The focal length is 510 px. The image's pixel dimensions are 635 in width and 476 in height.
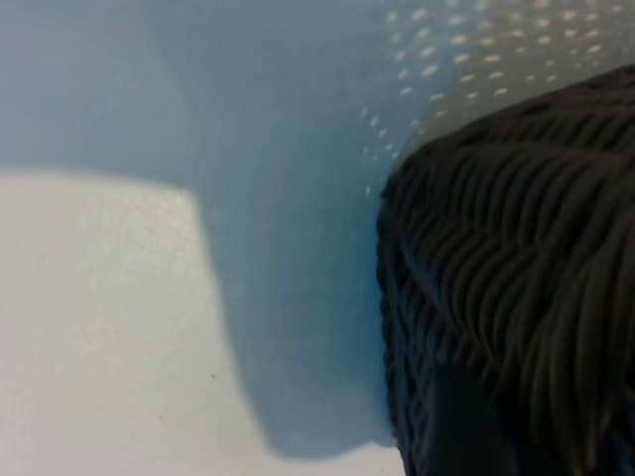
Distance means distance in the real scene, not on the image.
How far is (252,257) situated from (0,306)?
0.194 feet

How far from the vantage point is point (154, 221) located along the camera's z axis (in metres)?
0.122

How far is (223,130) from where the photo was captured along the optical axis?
11.8cm

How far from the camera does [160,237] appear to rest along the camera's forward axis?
123 millimetres

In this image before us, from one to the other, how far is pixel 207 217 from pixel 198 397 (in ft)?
0.200

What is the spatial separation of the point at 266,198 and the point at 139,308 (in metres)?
0.043

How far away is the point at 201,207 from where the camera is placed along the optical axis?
0.125m

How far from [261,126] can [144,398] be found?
0.273 ft

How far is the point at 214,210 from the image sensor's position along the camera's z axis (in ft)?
0.416

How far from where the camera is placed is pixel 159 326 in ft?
0.444

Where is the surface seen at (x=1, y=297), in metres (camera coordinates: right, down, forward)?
(-0.072, 0.016, 0.115)

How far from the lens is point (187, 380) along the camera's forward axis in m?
0.149

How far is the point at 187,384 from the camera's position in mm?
150

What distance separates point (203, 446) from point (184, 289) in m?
0.065

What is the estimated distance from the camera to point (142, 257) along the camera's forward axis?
124 millimetres

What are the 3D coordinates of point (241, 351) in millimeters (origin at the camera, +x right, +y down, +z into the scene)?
(-25, 39, 157)

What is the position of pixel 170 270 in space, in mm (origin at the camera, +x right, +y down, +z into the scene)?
(-38, 11, 129)
